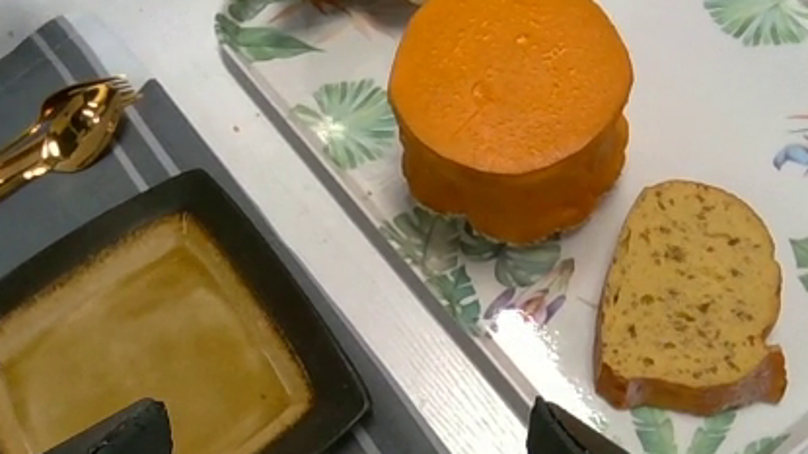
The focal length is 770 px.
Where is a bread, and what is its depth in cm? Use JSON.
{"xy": [694, 283], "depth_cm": 36.5}
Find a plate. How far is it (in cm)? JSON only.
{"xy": [166, 302], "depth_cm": 43.1}
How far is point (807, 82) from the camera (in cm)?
43.1
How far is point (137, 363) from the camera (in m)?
0.419
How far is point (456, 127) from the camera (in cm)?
35.4
